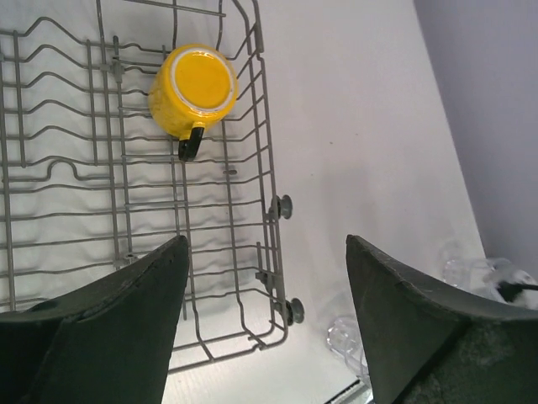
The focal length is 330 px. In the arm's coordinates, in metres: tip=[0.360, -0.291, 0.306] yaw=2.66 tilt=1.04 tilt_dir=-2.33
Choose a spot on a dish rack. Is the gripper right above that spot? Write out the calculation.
Dish rack: pixel (97, 189)
Spot straight below the gripper: (172, 240)
Offset right in the image: about -0.087 m
Offset up in the image: about 0.060 m
Image right, in the arm's axes = (cos(yaw), sin(yaw)) = (cos(2.66), sin(2.66)) = (-0.886, 0.463)
Image up, in the arm's axes = (-sin(yaw), cos(yaw)) = (-0.463, -0.886)
Move = offset right * image right + offset up * image up = -0.087 * (-0.886, 0.463) + 0.060 * (-0.463, -0.886) = (0.049, -0.093) m
New position = tip + move = (0.360, -0.291) + (0.049, -0.093) = (0.409, -0.384) m
Length of the move = sqrt(0.049^2 + (-0.093)^2) = 0.105 m
Lined up (within 0.02 m)? 0.105 >= 0.02, so no
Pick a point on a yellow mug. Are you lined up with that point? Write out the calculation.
Yellow mug: pixel (193, 93)
Spot straight below the gripper: (172, 240)
Offset right in the image: about 0.004 m
Offset up in the image: about 0.153 m
Image right, in the arm's axes = (cos(yaw), sin(yaw)) = (cos(2.66), sin(2.66)) = (-0.886, 0.463)
Image up, in the arm's axes = (-sin(yaw), cos(yaw)) = (-0.463, -0.886)
Move = offset right * image right + offset up * image up = 0.004 * (-0.886, 0.463) + 0.153 * (-0.463, -0.886) = (-0.074, -0.134) m
New position = tip + move = (0.360, -0.291) + (-0.074, -0.134) = (0.286, -0.425) m
Length of the move = sqrt((-0.074)^2 + (-0.134)^2) = 0.153 m
Lined up (within 0.02 m)? 0.153 >= 0.02, so no
